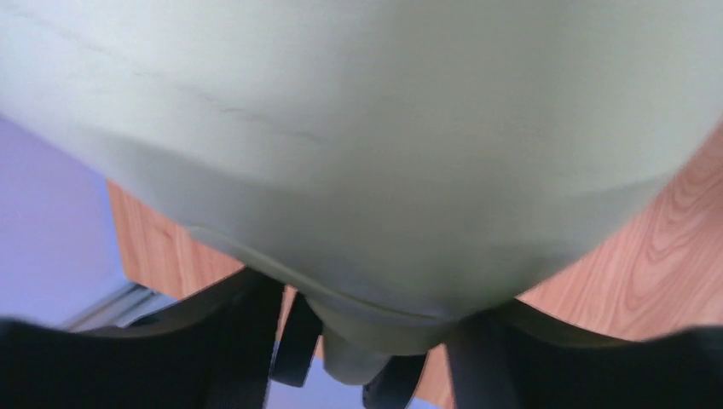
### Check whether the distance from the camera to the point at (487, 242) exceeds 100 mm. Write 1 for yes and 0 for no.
0

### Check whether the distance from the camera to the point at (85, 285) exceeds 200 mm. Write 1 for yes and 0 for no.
1

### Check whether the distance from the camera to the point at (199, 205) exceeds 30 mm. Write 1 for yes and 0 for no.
1

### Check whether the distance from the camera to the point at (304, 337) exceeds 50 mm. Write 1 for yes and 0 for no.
1

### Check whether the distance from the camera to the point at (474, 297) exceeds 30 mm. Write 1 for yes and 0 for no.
1

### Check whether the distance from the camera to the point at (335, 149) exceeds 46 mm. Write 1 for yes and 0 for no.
1

